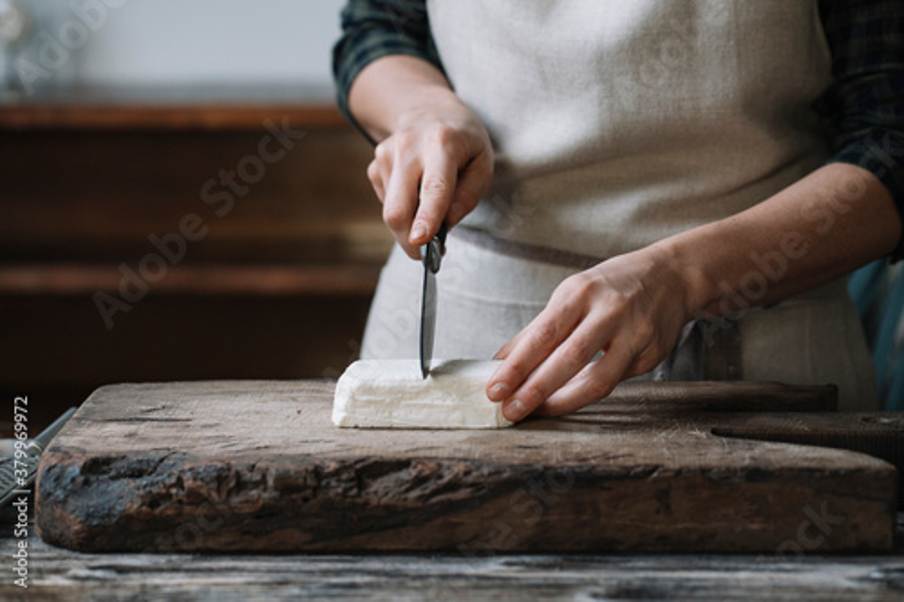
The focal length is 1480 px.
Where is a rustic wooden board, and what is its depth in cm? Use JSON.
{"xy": [449, 476], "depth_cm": 85.1}
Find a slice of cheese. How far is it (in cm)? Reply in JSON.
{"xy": [416, 396], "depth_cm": 93.6}
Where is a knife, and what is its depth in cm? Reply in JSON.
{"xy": [429, 295], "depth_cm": 99.5}
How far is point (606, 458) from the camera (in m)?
0.861
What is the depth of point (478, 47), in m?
1.144
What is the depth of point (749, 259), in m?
1.009
